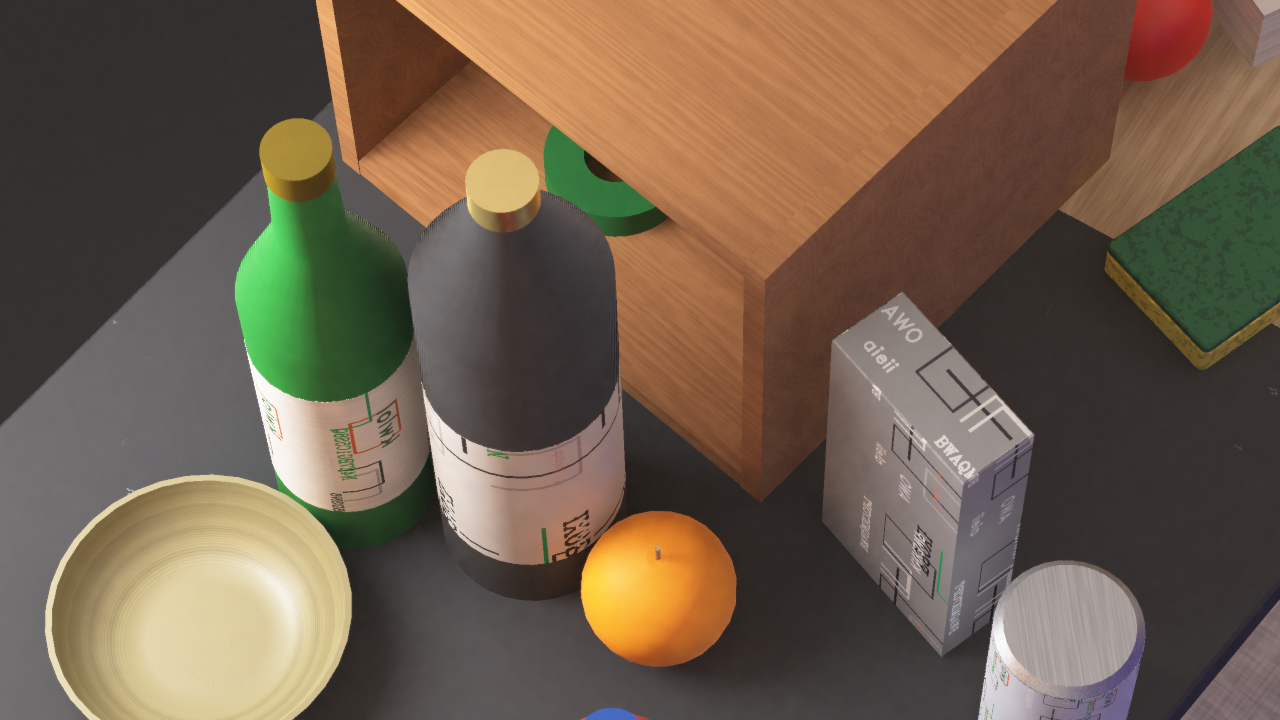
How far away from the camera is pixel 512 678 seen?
5.813 feet

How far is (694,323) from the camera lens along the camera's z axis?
1845mm

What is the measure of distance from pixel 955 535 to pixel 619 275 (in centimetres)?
27.5

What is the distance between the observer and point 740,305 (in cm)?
185.0

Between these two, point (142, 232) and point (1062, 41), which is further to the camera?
point (142, 232)

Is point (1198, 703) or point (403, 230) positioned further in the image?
point (1198, 703)

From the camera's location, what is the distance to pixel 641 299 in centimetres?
185.2

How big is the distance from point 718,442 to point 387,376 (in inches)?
8.10

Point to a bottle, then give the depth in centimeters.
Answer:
[333, 350], 163.8 centimeters

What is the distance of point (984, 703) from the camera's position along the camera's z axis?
1710 millimetres

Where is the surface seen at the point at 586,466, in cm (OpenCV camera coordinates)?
(-2.4, 4.7, 169.0)

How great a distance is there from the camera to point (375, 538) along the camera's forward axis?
1799mm

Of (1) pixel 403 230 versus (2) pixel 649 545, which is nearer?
(2) pixel 649 545

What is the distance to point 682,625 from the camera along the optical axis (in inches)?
67.91

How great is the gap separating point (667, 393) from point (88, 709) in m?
0.316

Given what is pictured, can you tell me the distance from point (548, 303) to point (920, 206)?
22.6cm

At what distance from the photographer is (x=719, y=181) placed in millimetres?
1646

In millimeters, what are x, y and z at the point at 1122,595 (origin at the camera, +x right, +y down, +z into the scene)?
(210, 102, 1652)
